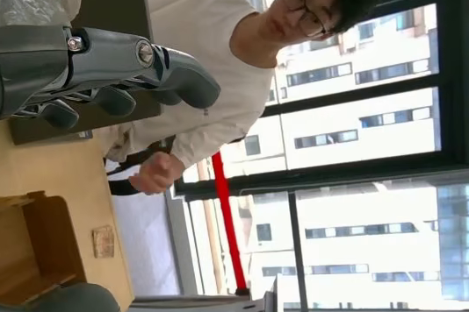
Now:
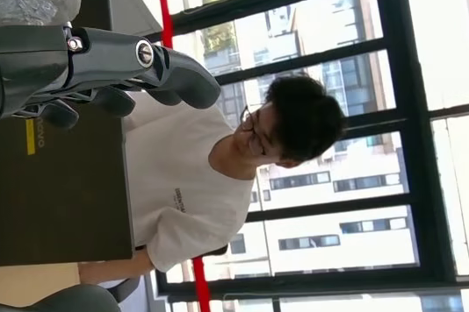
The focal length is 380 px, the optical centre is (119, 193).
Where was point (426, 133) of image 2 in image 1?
[466, 5]
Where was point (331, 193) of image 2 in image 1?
[352, 85]
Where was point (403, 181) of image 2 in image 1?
[433, 66]
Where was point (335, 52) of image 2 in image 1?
out of view
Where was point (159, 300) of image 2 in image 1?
[176, 199]
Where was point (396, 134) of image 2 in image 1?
[431, 8]
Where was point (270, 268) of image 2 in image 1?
[286, 164]
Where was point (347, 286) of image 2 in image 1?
[364, 173]
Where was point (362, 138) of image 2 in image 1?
[391, 16]
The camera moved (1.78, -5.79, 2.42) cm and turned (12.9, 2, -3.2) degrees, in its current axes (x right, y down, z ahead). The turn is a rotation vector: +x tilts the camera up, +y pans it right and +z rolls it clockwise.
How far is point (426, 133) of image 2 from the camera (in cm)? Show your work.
Match in image 1: (466, 5)
Lens distortion: too large to triangulate
Depth by eye ≈ 229.5 cm
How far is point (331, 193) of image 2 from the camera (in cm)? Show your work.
Match in image 1: (352, 85)
Lens distortion: small
Corrected for the turn = (352, 85) rotated by (-12.9, -2, 3.2) degrees = (330, 186)
Disparity in y = 186 - 193 = -7 px, too small to triangulate
Depth by eye ≈ 254.1 cm
